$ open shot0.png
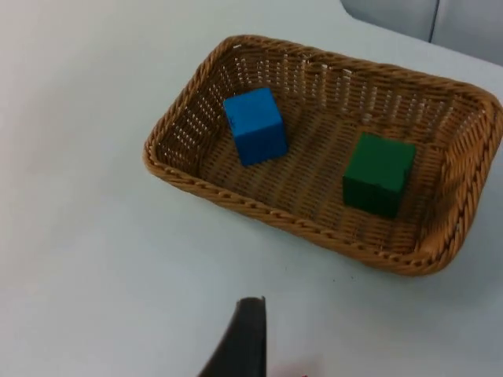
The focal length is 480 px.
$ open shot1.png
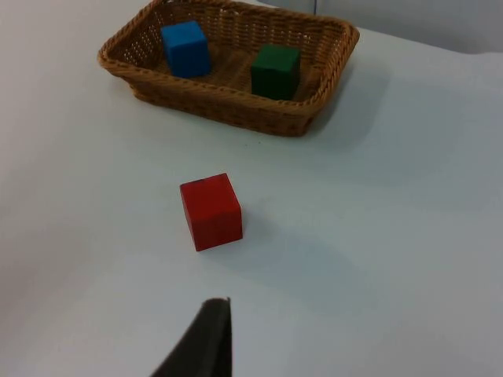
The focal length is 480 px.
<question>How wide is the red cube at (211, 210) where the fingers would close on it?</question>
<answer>around 5.1 centimeters</answer>
